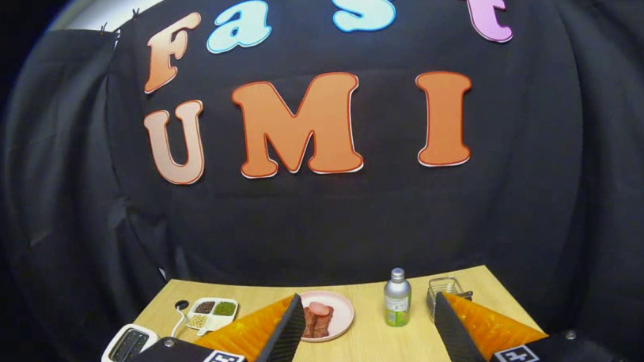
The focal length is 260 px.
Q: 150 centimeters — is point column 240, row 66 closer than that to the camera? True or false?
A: true
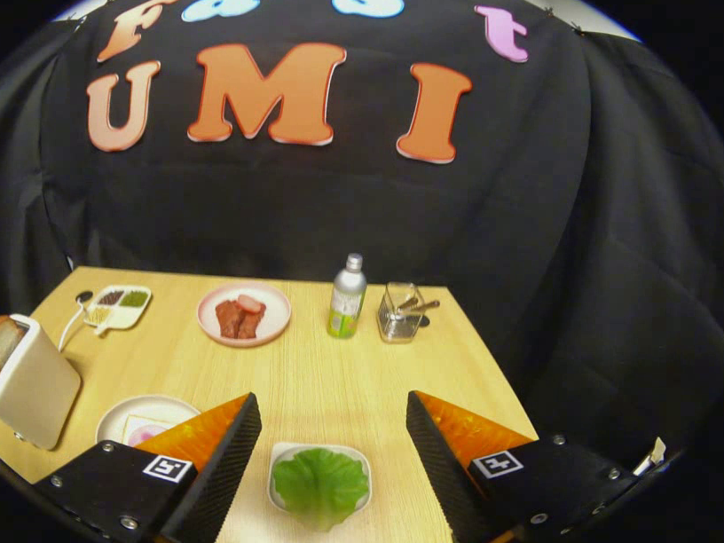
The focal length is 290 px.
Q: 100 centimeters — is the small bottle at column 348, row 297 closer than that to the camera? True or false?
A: true
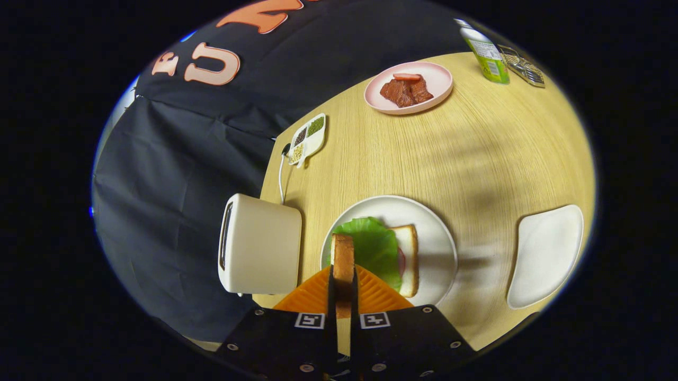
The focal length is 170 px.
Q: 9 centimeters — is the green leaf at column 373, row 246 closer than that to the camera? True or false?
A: false
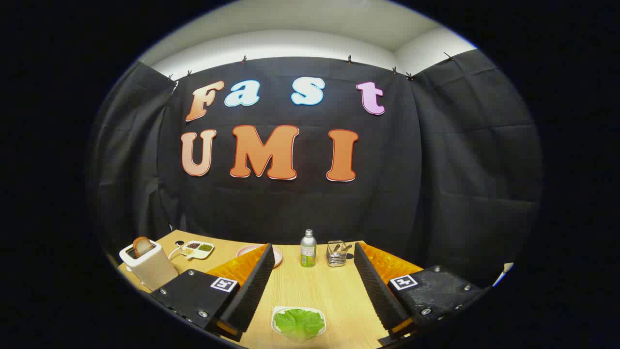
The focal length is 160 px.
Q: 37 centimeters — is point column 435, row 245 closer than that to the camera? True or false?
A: false
